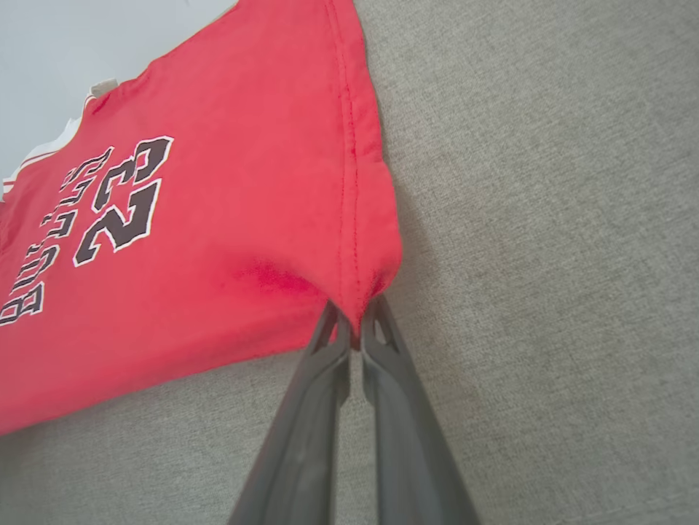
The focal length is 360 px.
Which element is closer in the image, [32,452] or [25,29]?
[32,452]

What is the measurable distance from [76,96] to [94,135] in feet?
1.182

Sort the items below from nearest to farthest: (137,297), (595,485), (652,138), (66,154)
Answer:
(595,485), (652,138), (137,297), (66,154)

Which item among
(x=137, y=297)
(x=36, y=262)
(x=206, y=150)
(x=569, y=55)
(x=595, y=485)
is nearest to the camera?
(x=595, y=485)

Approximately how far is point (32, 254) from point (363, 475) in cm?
30.9

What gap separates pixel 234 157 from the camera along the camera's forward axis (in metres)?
0.210

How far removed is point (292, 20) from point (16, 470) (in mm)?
327

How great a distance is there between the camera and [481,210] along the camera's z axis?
0.453 ft

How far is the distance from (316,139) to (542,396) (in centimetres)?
15.1

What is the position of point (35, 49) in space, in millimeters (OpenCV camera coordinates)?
(-450, -305, 536)

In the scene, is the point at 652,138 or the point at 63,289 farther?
the point at 63,289

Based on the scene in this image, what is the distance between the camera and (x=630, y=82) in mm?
133

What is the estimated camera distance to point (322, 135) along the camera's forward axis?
184 mm

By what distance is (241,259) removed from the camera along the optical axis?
0.558 feet

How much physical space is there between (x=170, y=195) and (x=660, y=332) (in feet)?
0.806

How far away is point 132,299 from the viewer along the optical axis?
0.644ft

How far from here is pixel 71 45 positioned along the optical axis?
21.37 inches

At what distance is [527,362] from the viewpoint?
11.4 cm

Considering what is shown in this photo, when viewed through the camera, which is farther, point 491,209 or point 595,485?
point 491,209

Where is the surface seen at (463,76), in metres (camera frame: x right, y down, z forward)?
(0.053, -0.086, 0.168)

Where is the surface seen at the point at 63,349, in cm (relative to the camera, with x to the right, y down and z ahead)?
(-16.1, 4.9, 20.3)

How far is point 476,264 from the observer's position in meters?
0.131

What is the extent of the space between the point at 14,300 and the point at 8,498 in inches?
5.19
